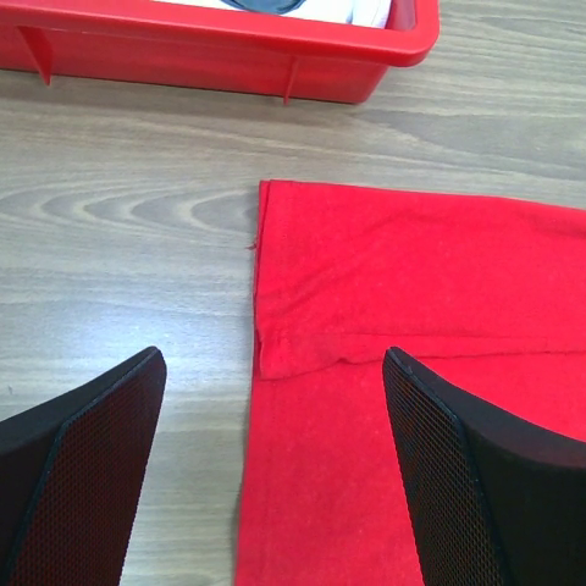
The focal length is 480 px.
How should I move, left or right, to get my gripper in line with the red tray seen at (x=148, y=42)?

Left

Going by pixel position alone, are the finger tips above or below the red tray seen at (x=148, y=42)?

Below

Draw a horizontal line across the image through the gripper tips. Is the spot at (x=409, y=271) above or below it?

Above

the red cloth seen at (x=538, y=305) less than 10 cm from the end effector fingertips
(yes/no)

No

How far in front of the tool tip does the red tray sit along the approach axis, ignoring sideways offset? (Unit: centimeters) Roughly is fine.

19 cm

